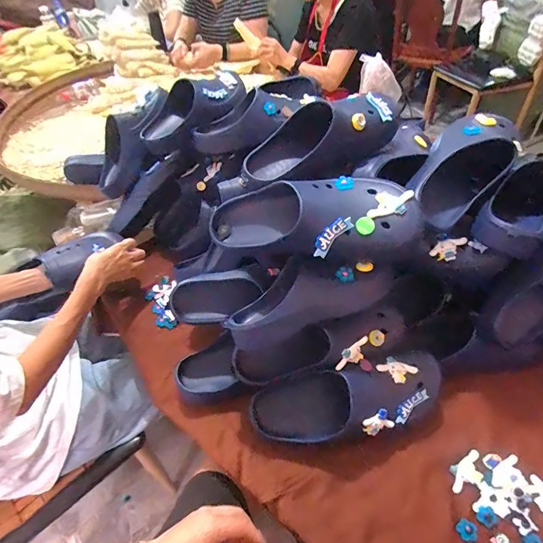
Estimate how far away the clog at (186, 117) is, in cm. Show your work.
Edges: (229, 71), (151, 153)
True span ≈ 26.0 cm
Span in the image = √((229 − 151)² + (153 − 71)²) = 113 px
Focal length ≈ 370 px
Distance = focal length × true span ÷ span in the image = 370 × 26.0 ÷ 113 = 85.1 cm
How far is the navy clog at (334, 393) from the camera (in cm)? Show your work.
Edges: (251, 418), (442, 381)
True span ≈ 30.5 cm
Span in the image = √((442 − 251)² + (418 − 381)²) = 195 px
Distance = focal length × true span ÷ span in the image = 370 × 30.5 ÷ 195 = 57.9 cm
